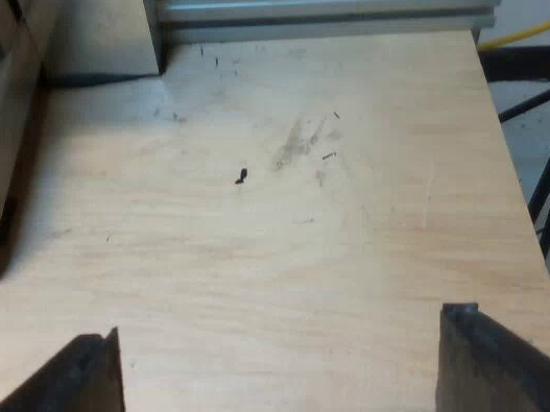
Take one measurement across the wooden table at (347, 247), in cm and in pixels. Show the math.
Actual size ~ 29.0 cm
Edge pixels: (14, 247), (539, 247)
Size in the image = 539 - 14 = 525 px
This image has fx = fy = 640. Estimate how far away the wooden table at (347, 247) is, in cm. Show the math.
Depth = focal length * actual size / size in the image = 640 * 29.0 / 525 = 35.4 cm
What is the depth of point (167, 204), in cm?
37.7
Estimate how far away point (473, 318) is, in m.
0.106
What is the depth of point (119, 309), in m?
0.335
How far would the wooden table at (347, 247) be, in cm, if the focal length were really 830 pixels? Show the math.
Depth = focal length * actual size / size in the image = 830 * 29.0 / 525 = 45.8 cm
